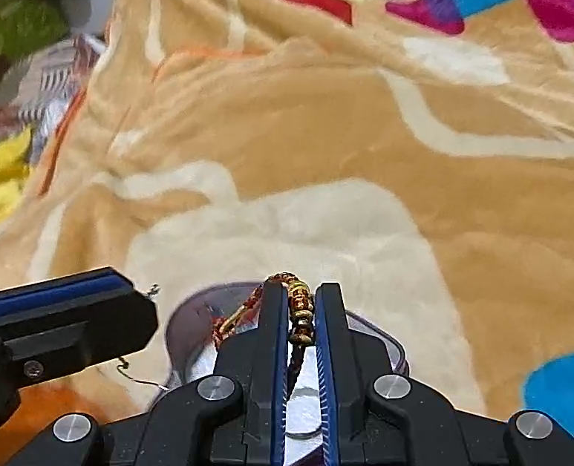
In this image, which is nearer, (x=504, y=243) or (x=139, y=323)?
(x=139, y=323)

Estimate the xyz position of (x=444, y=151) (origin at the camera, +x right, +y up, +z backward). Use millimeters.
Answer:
(92, 46, -255)

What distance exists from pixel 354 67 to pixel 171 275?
197 mm

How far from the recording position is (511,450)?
65mm

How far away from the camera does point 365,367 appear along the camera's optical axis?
0.091 m

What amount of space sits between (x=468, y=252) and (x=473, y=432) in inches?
6.03

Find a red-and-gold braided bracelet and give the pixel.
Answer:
(301,304)

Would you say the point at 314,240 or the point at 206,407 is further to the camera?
the point at 314,240

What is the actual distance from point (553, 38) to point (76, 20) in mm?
1750

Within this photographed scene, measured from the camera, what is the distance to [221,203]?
0.906 ft

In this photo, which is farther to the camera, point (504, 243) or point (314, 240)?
point (314, 240)

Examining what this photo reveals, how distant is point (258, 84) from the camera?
31.6cm

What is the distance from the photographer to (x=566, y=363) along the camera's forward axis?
0.161 meters

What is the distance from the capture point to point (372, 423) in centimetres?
7.8

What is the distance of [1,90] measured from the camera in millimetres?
1032

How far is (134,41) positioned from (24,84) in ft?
2.123

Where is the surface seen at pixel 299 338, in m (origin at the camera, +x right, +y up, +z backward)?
(0.003, -0.027, -0.115)

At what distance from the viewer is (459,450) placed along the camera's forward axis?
65 mm
